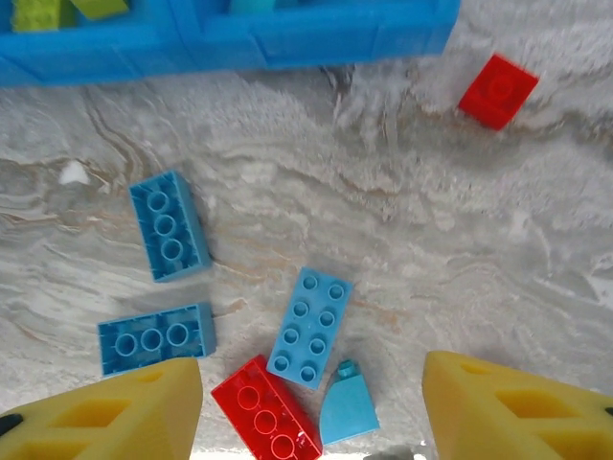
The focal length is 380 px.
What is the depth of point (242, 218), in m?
0.248
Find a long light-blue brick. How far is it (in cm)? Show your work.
Pixel: (309, 326)
Edge pixels: (291, 381), (327, 275)
Size in the image = √((327 − 291)² + (381 − 275)²) = 112 px
Actual size ≈ 6.3 cm
Distance = focal length × actual size / size in the image = 380 × 6.3 / 112 = 21.4 cm
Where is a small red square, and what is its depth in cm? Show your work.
Pixel: (496, 90)
Edge pixels: (476, 77), (519, 107)
Size in the image = √((519 − 476)² + (107 − 77)²) = 52 px
Actual size ≈ 3.1 cm
Distance = focal length × actual size / size in the image = 380 × 3.1 / 52 = 22.7 cm
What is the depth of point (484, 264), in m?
0.231
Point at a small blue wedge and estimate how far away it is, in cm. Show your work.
Pixel: (346, 402)
Edge pixels: (321, 407), (368, 392)
Size in the image = √((368 − 321)² + (407 − 392)²) = 49 px
Actual size ≈ 2.6 cm
Distance = focal length × actual size / size in the image = 380 × 2.6 / 49 = 20.2 cm
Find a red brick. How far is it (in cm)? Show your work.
Pixel: (266, 422)
Edge pixels: (242, 438), (297, 400)
Size in the image = √((297 − 242)² + (438 − 400)²) = 67 px
Actual size ≈ 3.6 cm
Distance = focal length × actual size / size in the image = 380 × 3.6 / 67 = 20.4 cm
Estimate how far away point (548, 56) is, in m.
0.247
